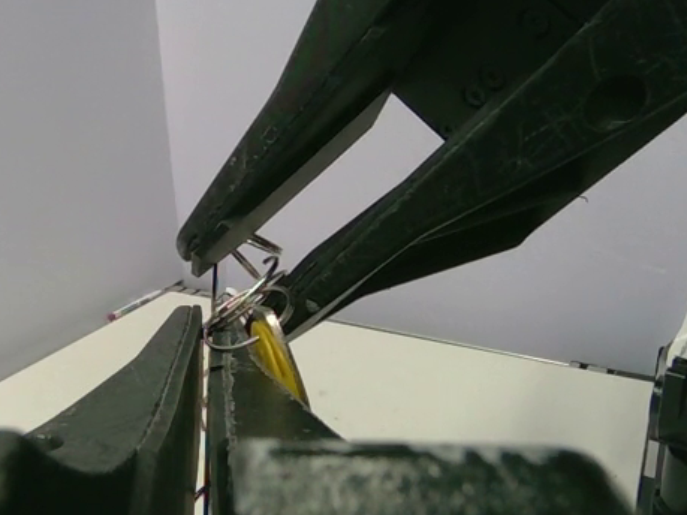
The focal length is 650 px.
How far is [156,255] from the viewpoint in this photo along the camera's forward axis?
109.4cm

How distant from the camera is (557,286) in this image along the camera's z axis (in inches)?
34.68

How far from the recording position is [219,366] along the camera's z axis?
0.345 feet

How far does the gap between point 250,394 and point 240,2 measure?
952mm

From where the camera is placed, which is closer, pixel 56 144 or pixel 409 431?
pixel 409 431

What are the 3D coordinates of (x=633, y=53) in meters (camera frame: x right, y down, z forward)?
(0.045, -0.032, 0.109)

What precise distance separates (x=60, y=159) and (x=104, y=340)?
10.60 inches

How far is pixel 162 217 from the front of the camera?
1.096 m

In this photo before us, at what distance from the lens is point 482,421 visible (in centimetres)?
71.7

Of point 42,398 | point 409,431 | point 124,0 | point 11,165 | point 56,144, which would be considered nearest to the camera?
point 409,431

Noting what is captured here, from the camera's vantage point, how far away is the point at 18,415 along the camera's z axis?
715 millimetres

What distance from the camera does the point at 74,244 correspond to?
919 millimetres

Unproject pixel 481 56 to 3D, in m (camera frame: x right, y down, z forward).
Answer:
(0.026, -0.039, 0.132)

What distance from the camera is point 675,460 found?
54.3 centimetres

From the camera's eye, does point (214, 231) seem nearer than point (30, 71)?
Yes

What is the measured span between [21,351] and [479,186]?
89.0 centimetres

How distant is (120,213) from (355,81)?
95.0 centimetres

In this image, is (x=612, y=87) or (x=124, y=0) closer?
(x=612, y=87)

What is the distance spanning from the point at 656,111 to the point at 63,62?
2.955ft

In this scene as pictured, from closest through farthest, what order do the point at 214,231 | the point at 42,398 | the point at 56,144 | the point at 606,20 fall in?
the point at 606,20 → the point at 214,231 → the point at 42,398 → the point at 56,144

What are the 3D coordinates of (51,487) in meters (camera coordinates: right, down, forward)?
(-0.019, 0.015, 0.040)

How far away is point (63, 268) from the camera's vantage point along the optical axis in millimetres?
909

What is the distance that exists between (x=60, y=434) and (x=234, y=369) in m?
0.034
